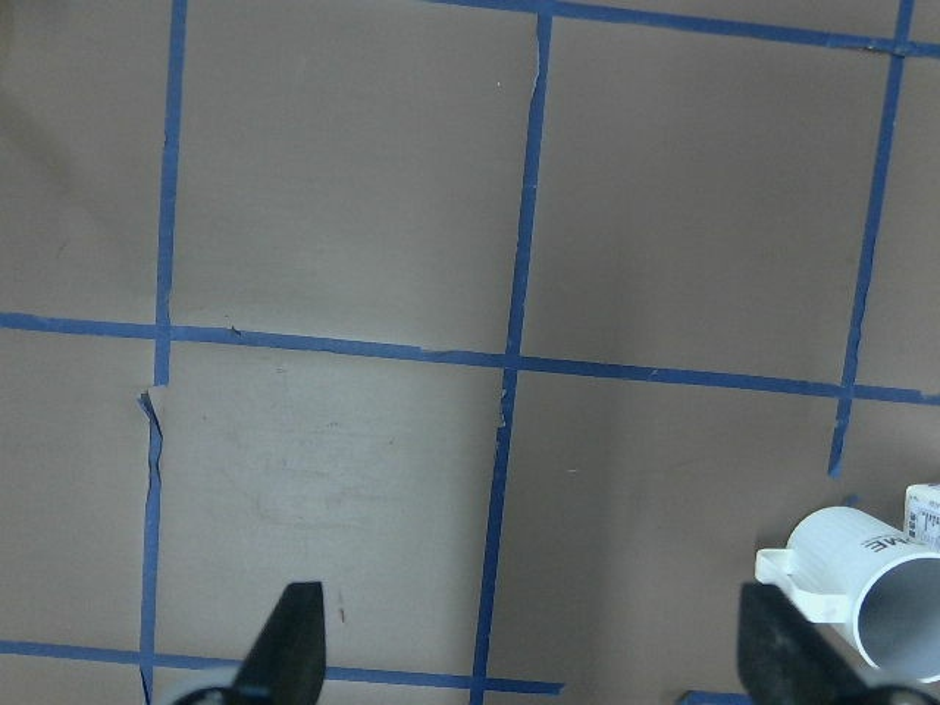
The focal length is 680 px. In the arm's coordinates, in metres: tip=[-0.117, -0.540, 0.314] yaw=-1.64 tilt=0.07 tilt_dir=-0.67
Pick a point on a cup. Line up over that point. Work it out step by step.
Cup: at (857, 576)
Where the gripper would land: (478, 411)
Gap right in the image ≈ 0.222 m
Gap up in the image ≈ -0.094 m
Image right, in the arm's axes = (cos(yaw), sin(yaw)) = (cos(-1.64), sin(-1.64)) = (-0.069, -0.998)
Image up, in the arm's axes = (-sin(yaw), cos(yaw)) = (0.998, -0.069)
Move = gap right × image right + gap up × image up = 0.222 × (-0.069, -0.998) + (-0.094) × (0.998, -0.069) = (-0.109, -0.215) m
Goal = tip + move = (-0.117, -0.540) + (-0.109, -0.215) = (-0.226, -0.755) m
Length of the move = √((-0.109)² + (-0.215)²) = 0.241 m
Lined up already (within 0.02 m)? 0.241 ≥ 0.02, so no
